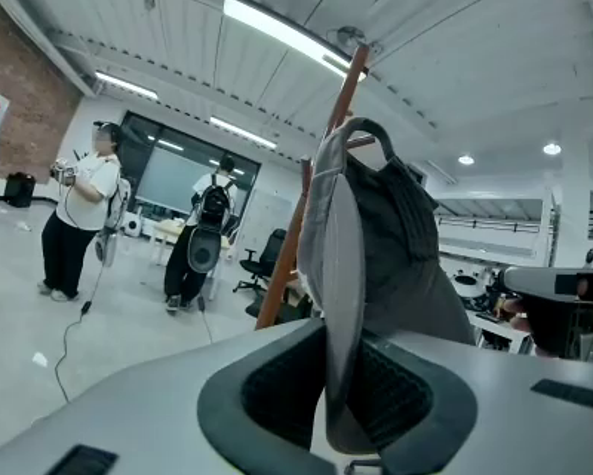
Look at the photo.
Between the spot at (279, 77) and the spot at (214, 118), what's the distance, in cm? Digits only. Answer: 153
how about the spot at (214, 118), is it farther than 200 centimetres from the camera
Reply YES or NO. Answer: YES
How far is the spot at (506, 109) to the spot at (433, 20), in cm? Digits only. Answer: 120
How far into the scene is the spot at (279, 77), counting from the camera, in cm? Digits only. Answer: 233
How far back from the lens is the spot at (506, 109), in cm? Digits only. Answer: 137
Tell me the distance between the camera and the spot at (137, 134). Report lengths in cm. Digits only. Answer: 414
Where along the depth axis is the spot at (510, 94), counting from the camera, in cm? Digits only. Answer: 119
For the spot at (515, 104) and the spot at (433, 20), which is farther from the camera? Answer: spot at (515, 104)
